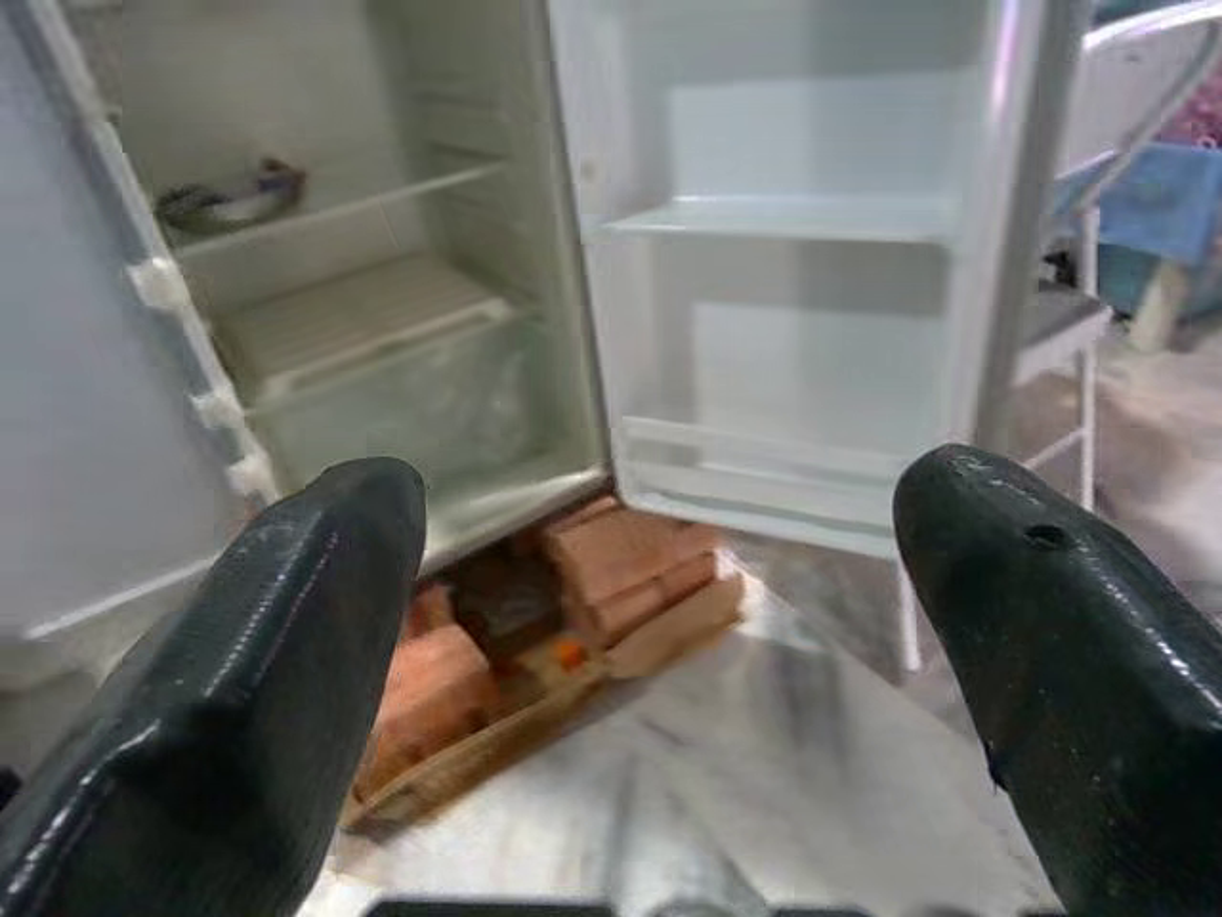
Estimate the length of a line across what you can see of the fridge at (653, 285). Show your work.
Real size ≈ 72.4 cm
Edge pixels: (132, 285), (1032, 285)
Size in the image = 1032 - 132 = 900 px
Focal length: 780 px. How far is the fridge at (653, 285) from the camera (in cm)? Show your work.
Distance = focal length × real size / size in the image = 780 × 72.4 / 900 = 62.7 cm
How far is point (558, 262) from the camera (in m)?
0.88
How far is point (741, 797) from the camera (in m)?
0.87
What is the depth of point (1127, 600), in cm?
6.5
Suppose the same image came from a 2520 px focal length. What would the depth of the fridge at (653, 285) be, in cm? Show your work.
Distance = focal length × real size / size in the image = 2520 × 72.4 / 900 = 202.7 cm
